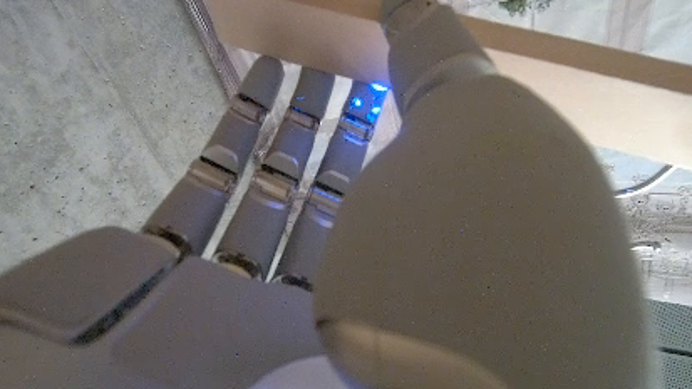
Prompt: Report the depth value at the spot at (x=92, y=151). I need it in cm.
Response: It's about 56.5cm away.

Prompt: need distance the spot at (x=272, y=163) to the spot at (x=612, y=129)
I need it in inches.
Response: roughly 4.5in

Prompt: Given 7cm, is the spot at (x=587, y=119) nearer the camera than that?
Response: No

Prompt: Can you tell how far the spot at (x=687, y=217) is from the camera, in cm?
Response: It's roughly 57.8cm from the lens.

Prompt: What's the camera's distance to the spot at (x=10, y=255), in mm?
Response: Its depth is about 471mm.

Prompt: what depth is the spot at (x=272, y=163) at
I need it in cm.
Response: The spot at (x=272, y=163) sits about 13.2cm away.

